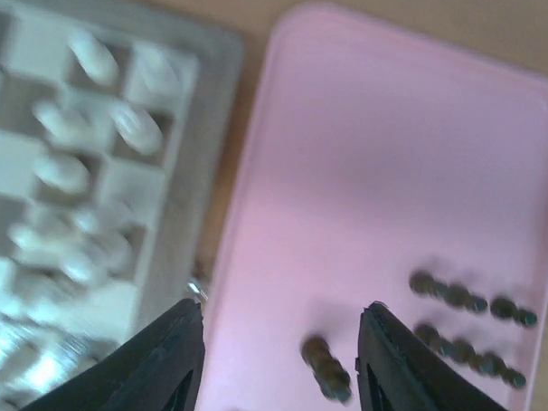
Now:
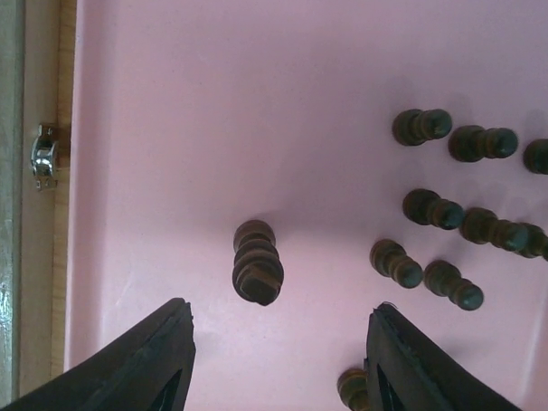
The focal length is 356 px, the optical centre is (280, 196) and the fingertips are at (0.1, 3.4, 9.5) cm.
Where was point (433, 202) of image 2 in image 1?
[434, 338]
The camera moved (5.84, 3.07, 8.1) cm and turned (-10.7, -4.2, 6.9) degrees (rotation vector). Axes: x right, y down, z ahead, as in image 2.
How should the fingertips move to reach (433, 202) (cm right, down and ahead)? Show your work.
Match in image 1: (434, 338)
Lens distortion: small
With the camera's turn undone = (434, 338) rotated by (10.7, 4.2, -6.9) degrees = (469, 249)
Shift in y = 249 - 202 = 47 px
Pixels from centre = 249 - 196 = 53 px
Depth = (focal length * move down - pixels from centre * move ahead) / shift = (356 * 3.07 - 53 * 8.1) / 47 = (1092.92 - 429.3) / 47 = 663.62 / 47 = 14.1 cm
Right of the camera = (x - centre x) * depth / focal length = (433 - 280) * 14.1 / 356 = 6.1 cm
Down from the camera = (y - centre y) * depth / focal length = (202 - 196) * 14.1 / 356 = 0.2 cm
Offset = (right, down, depth) - fingertips = (6.1, 0.2, 14.1) - (0.1, 3.4, 9.5) = (6.0, -3.2, 4.6) cm
Between the fingers? no
